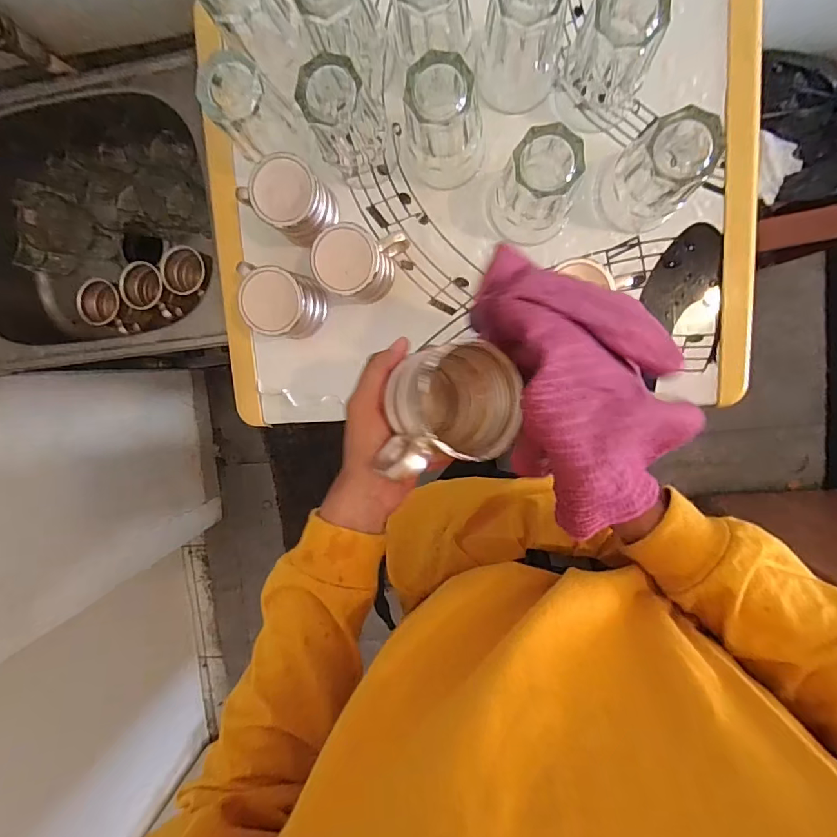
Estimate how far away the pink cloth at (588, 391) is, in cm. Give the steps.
Opposite edges: (502, 244), (607, 529)
Actual size ≈ 19.4 cm
Apparent size = √((607 − 502)² + (529 − 244)²) = 304 px
Focal length ≈ 480 px
Distance from the camera = focal length × actual size / apparent size = 480 × 19.4 / 304 = 30.6 cm
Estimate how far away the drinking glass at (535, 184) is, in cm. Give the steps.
Opposite edges: (567, 127), (506, 240)
Actual size ≈ 13.0 cm
Apparent size = √((567 − 506)² + (240 − 127)²) = 128 px
Distance from the camera = focal length × actual size / apparent size = 480 × 13.0 / 128 = 48.8 cm
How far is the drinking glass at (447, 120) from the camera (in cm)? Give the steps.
Opposite edges: (440, 50), (445, 190)
Actual size ≈ 14.4 cm
Apparent size = √((445 − 440)² + (190 − 50)²) = 140 px
Distance from the camera = focal length × actual size / apparent size = 480 × 14.4 / 140 = 49.4 cm
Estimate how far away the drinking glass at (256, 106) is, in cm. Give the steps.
Opposite edges: (215, 52), (310, 164)
Actual size ≈ 15.4 cm
Apparent size = √((310 − 215)² + (164 − 52)²) = 147 px
Distance from the camera = focal length × actual size / apparent size = 480 × 15.4 / 147 = 50.3 cm
